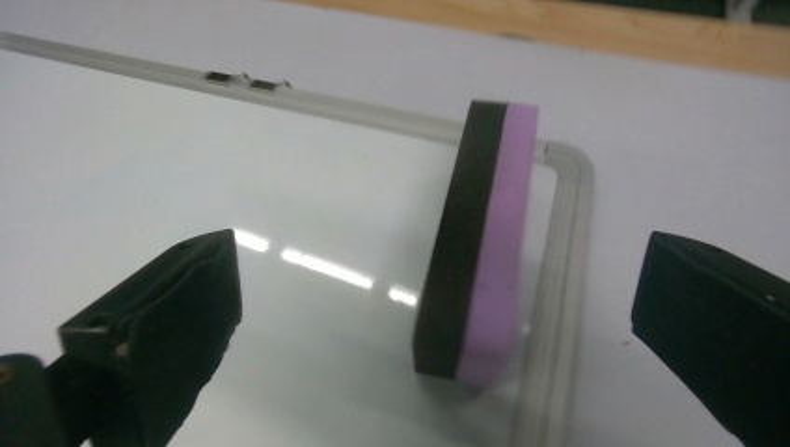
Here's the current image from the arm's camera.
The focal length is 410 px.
Along its longest axis, the purple-and-black eraser measures 112 millimetres.
The width of the purple-and-black eraser is 28 millimetres.
The distance from the camera to the purple-and-black eraser comes out to 127 millimetres.
